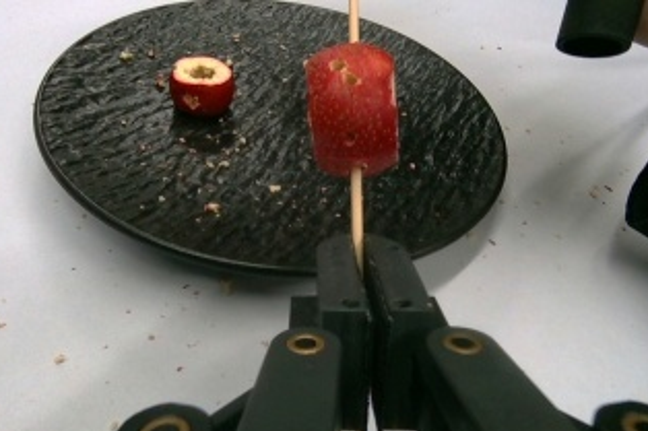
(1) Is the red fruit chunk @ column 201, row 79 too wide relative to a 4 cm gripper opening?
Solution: No.
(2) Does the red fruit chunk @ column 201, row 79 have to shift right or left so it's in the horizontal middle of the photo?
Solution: Right.
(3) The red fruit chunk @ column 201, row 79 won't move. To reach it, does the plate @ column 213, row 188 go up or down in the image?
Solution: Up.
